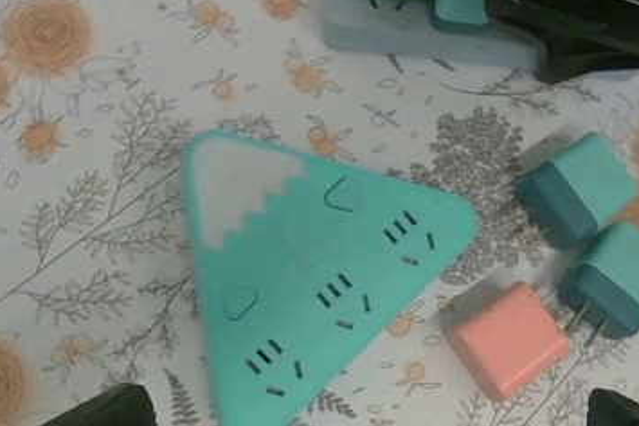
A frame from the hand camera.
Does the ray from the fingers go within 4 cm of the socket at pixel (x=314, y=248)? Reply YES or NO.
NO.
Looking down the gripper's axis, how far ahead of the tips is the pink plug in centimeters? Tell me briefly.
12 cm forward.
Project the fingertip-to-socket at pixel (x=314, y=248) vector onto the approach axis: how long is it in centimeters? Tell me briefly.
Around 14 cm forward.
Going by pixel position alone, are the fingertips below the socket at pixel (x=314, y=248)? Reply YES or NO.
YES.
